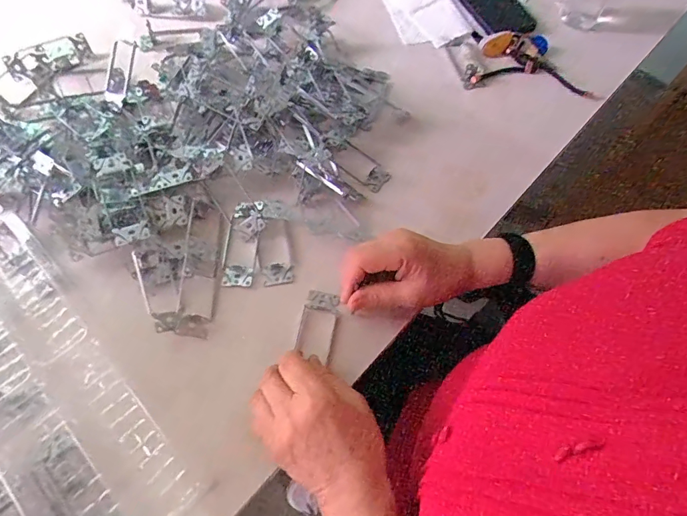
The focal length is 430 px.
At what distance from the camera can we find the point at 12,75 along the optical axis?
1.857 ft

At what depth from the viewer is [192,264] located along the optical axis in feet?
1.51

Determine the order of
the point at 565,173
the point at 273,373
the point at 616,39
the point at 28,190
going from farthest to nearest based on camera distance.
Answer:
1. the point at 616,39
2. the point at 565,173
3. the point at 28,190
4. the point at 273,373

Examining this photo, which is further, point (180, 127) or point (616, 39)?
point (616, 39)

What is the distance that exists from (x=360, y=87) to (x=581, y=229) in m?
0.31

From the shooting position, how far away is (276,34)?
0.58 meters

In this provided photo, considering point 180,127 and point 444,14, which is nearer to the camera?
point 180,127

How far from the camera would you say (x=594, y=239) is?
1.395ft

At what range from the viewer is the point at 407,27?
2.075 feet

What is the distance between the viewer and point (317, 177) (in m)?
0.49

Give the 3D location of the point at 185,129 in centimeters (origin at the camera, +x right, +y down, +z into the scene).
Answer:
(-18.5, -15.1, 50.5)

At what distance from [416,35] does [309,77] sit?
0.682 ft

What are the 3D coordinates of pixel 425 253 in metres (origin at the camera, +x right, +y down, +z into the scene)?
(0.078, -0.004, 0.412)

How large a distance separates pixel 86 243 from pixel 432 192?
0.39 meters

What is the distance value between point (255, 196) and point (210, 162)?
0.06 meters

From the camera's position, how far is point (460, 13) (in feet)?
2.02

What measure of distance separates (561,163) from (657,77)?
177 millimetres

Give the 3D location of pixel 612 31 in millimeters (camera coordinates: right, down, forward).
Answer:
(385, -324, 619)

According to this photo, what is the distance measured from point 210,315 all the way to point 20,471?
0.20 meters

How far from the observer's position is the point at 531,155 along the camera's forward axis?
55.9 cm

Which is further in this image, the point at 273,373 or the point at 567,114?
the point at 567,114

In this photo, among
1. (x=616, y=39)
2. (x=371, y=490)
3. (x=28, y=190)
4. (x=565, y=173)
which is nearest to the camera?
(x=371, y=490)

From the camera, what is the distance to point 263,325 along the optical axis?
18.21 inches
